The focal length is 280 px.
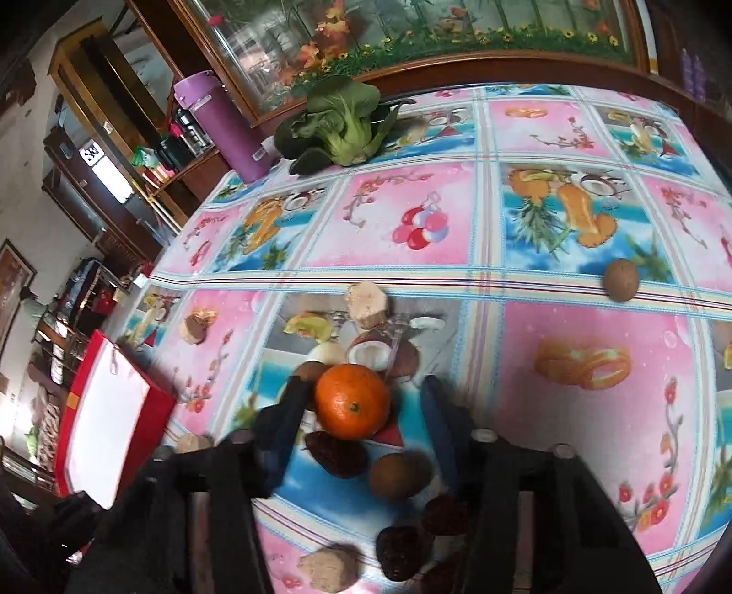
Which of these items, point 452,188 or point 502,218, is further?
point 452,188

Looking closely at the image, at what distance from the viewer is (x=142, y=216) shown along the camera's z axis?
9.711 ft

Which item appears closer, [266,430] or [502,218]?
[266,430]

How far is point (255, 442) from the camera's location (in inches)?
2.79

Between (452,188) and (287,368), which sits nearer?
(287,368)

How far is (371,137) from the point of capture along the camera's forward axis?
26.5 centimetres

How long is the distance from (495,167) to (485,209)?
61 mm

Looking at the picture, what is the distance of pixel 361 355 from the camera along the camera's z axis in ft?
0.490

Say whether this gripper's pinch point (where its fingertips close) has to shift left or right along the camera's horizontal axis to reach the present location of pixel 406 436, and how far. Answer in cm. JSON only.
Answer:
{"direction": "right", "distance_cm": 1.8}

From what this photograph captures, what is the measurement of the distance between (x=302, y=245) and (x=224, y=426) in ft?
0.506

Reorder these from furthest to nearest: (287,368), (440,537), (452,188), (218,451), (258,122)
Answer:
(258,122), (452,188), (287,368), (440,537), (218,451)

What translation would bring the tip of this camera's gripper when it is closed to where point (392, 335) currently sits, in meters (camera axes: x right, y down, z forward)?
(0.014, -0.023, 0.020)

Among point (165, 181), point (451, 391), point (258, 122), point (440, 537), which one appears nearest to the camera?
point (440, 537)

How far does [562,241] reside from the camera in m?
0.137

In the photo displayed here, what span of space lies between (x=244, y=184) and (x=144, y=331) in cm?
28.3

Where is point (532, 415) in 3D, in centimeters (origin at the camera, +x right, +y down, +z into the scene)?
(7.3, 4.6, 9.9)

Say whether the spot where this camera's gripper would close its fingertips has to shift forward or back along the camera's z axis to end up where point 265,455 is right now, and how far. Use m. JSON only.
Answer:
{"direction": "back", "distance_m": 0.062}

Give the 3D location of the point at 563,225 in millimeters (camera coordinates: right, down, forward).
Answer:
(129, -53, 141)

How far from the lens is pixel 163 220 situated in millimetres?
1640

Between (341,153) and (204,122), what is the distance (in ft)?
0.826

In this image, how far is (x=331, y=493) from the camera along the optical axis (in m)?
0.112

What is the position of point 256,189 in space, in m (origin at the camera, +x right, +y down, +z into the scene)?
(-0.154, -0.174, 0.363)

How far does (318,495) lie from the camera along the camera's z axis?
11.4 centimetres

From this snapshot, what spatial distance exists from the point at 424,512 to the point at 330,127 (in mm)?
308

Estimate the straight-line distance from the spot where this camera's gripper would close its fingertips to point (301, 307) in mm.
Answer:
81

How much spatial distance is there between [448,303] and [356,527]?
0.122 meters

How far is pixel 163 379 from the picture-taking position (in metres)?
0.211
